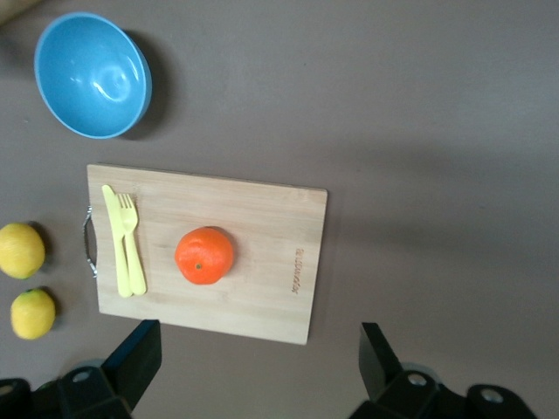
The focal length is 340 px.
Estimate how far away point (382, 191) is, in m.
0.445
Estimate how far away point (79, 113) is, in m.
0.421
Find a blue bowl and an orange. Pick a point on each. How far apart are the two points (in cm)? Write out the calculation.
Blue bowl: at (92, 70), depth ≈ 41.9 cm
Orange: at (204, 250), depth ≈ 42.4 cm
Gap across the image ≈ 26.6 cm
Depth gap = 42.4 - 41.9 = 0.5 cm
Total distance = √(gap across the image² + depth gap²) = √(26.6² + 0.5²) = 26.6 cm
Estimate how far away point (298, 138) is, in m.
0.436
